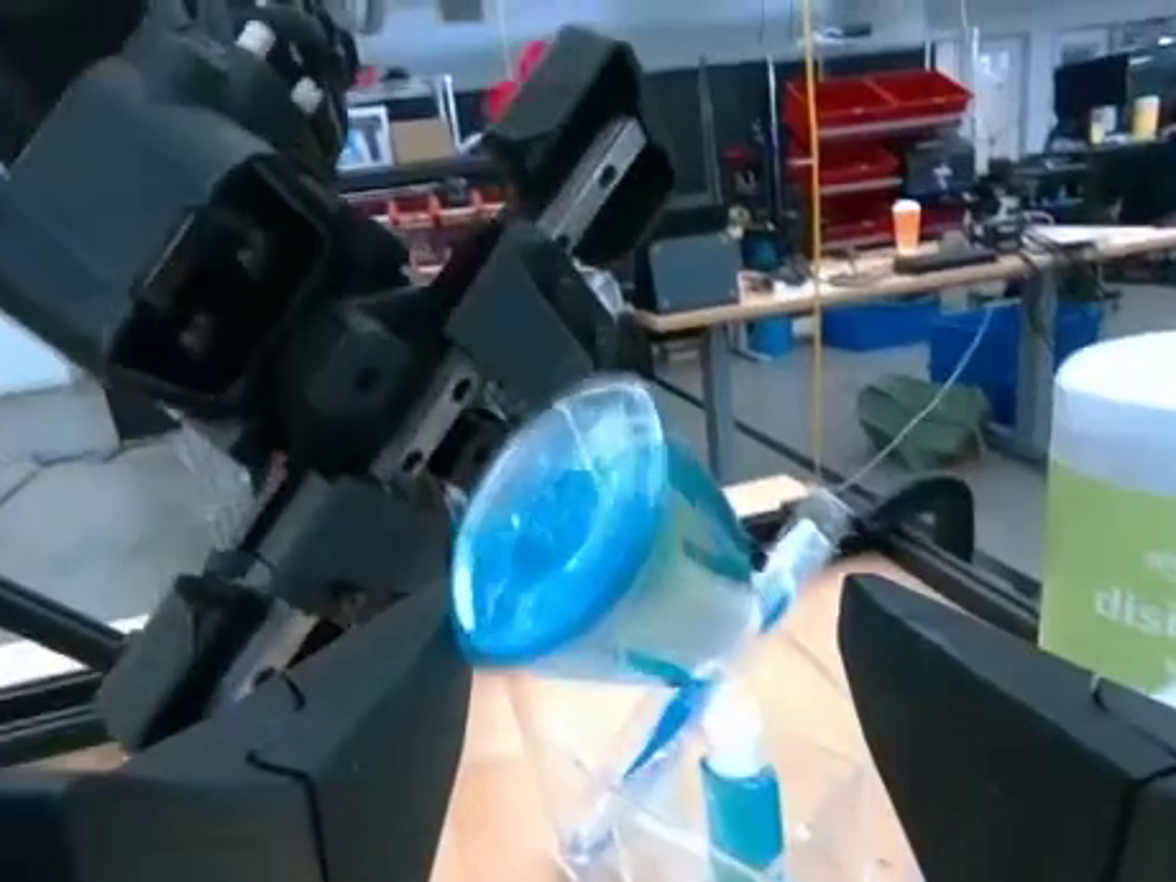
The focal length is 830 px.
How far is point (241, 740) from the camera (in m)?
0.062
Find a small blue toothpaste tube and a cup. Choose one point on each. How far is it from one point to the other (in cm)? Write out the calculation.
Small blue toothpaste tube: pixel (740, 778), depth ~ 31.2 cm
Cup: pixel (906, 213), depth ~ 263.2 cm
Offset in the image plane ~ 134.9 cm
Depth offset = 263.2 - 31.2 = 232.0 cm
Distance = sqrt(offset in the image plane**2 + depth offset**2) = sqrt(134.9**2 + 232.0**2) = 268.4 cm
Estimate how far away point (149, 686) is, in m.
0.167
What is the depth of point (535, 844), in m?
0.397
